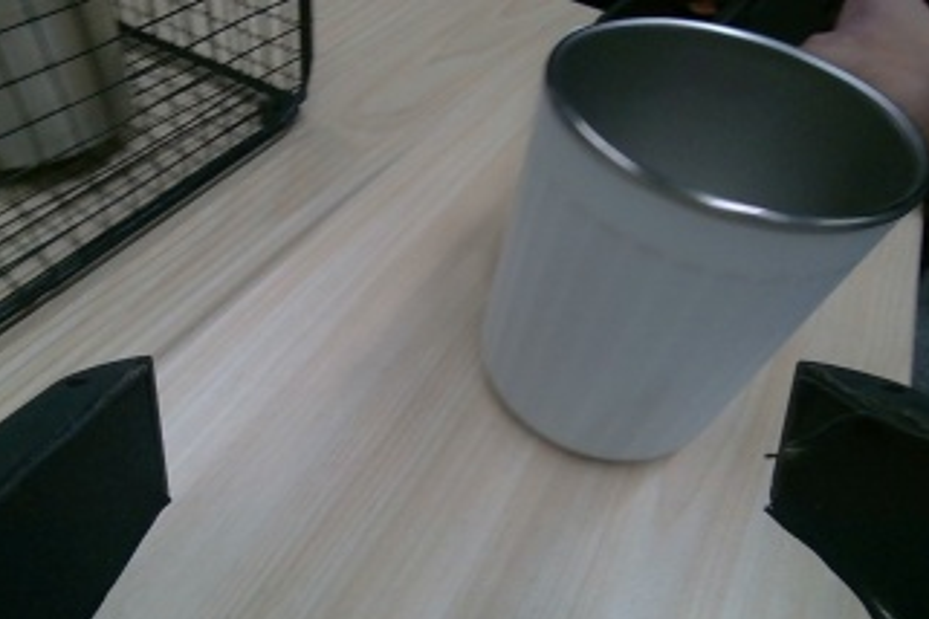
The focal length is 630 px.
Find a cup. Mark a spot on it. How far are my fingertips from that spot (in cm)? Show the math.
Where the fingertips would meet: pixel (467, 383), depth ≈ 11.2 cm
Cup: pixel (681, 247), depth ≈ 13.1 cm
Forward = object depth - fingertip depth = 13.1 - 11.2 = 1.9 cm
Right of the fingertips ≈ 4.7 cm
Down from the fingertips ≈ -2.7 cm
Straight-line distance = √(forward² + right² + down²) = √(1.9² + 4.7² + (-2.7)²) = 5.7 cm
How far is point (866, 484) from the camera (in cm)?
7.2
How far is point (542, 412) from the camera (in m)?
0.191
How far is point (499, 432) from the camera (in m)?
0.202
